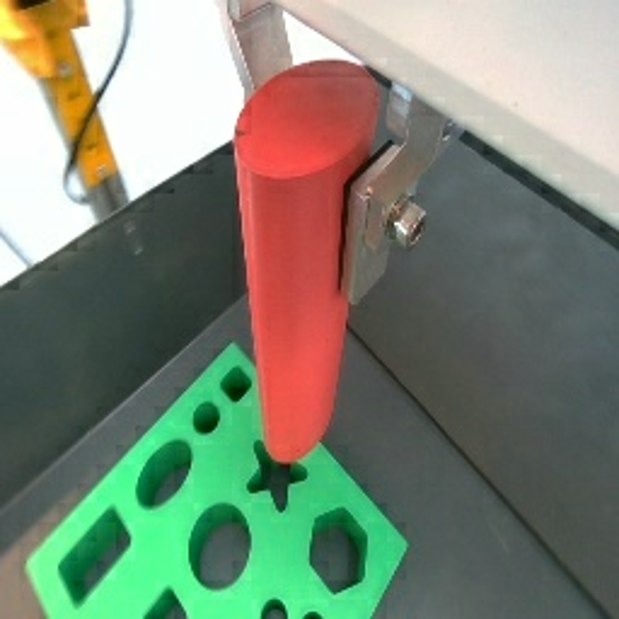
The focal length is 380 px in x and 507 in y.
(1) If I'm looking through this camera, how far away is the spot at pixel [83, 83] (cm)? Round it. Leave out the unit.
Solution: 34
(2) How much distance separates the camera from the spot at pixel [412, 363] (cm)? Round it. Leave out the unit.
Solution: 44
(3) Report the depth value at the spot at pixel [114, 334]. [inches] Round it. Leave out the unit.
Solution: 16
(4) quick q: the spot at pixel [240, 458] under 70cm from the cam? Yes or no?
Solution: yes
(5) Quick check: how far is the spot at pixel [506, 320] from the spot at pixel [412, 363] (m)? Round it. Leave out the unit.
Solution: 0.11
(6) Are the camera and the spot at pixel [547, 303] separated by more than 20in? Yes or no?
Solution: no
